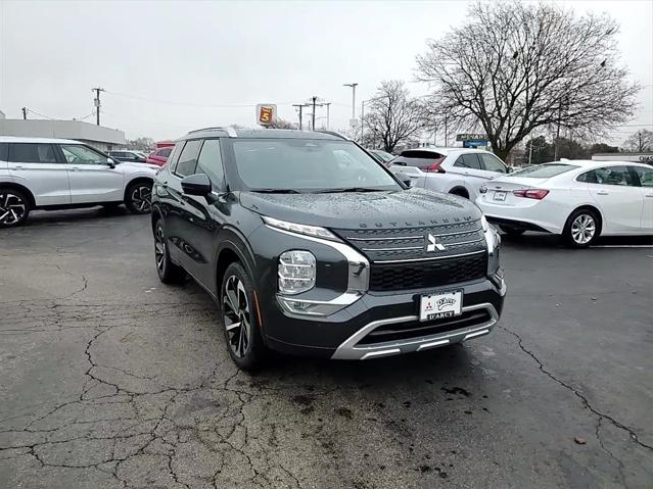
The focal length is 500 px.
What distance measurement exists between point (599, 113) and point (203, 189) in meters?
28.0

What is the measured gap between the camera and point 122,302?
5.31m

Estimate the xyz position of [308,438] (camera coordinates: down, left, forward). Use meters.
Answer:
(1.11, 0.11, 2.83)

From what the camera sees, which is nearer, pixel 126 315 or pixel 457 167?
pixel 126 315

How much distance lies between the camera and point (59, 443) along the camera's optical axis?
2.73 metres

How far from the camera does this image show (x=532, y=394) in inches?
132

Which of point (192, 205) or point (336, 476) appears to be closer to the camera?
point (336, 476)

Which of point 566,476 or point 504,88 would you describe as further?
point 504,88

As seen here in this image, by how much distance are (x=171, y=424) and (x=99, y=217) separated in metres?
10.1

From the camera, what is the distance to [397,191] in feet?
13.8

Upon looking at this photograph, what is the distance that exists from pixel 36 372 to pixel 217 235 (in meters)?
1.63

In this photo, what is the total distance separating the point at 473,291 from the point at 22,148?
10423 millimetres

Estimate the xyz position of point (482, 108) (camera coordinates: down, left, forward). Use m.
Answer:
(-8.05, -9.26, 29.34)

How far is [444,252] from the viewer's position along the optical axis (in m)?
3.16

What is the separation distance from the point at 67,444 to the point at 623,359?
4.00 meters

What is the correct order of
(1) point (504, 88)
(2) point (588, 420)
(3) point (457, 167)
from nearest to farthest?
(2) point (588, 420), (3) point (457, 167), (1) point (504, 88)

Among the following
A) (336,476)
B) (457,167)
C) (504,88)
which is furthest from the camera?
(504,88)

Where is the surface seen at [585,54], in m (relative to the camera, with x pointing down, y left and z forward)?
(-10.08, -13.71, 26.28)

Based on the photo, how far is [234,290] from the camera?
365cm

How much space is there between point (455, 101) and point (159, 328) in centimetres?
2835

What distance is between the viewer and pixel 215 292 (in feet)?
13.3

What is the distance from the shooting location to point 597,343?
4299 mm

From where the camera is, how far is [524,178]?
867 centimetres
